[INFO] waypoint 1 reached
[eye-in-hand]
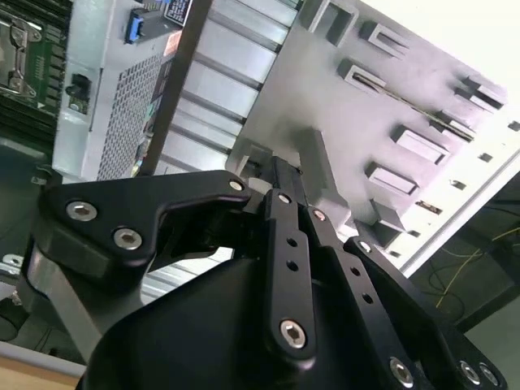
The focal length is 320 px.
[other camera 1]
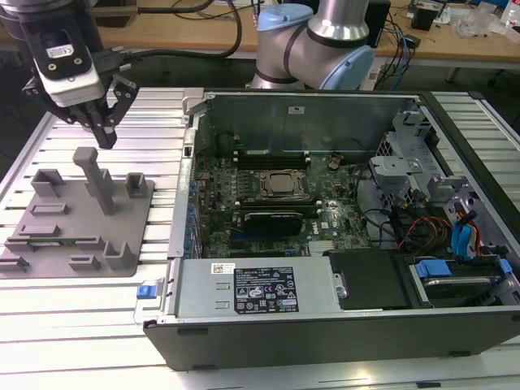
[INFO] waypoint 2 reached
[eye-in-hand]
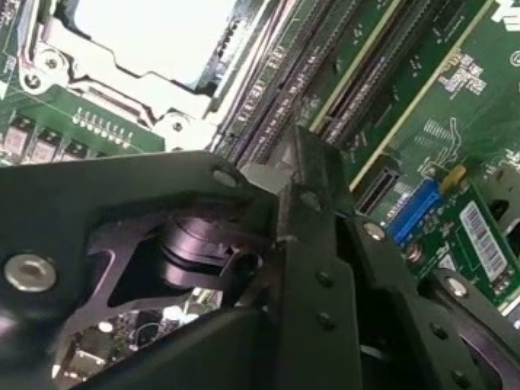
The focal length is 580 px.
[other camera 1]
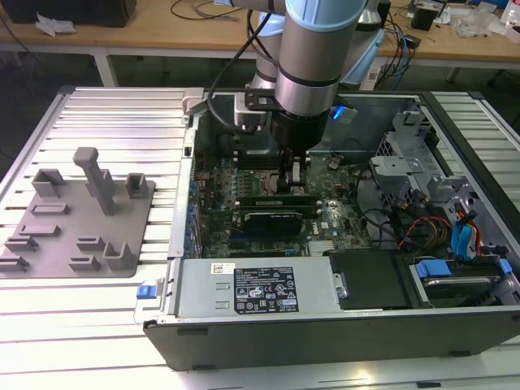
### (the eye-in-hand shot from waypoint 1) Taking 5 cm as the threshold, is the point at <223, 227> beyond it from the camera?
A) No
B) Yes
B)

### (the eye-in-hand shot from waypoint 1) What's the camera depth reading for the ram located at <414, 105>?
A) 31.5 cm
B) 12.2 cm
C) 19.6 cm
A)

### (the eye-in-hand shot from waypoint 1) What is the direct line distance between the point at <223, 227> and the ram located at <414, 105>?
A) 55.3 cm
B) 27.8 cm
B)

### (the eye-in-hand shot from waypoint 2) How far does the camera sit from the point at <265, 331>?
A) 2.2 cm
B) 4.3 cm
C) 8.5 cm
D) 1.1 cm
C)

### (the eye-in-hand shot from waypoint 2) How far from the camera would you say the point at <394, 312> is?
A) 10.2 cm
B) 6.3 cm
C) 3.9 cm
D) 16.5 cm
A)

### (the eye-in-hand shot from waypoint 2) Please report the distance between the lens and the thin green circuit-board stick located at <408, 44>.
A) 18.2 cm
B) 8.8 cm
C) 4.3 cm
A)

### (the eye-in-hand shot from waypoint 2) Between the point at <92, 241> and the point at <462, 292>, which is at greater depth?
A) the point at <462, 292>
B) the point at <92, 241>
A)

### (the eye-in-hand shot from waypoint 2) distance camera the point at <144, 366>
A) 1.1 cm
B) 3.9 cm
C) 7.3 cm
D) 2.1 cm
C)

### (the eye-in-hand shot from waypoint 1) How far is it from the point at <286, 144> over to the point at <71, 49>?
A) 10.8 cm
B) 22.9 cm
B)

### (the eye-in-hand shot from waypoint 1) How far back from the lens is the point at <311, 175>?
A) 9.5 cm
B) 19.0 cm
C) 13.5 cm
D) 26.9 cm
D)

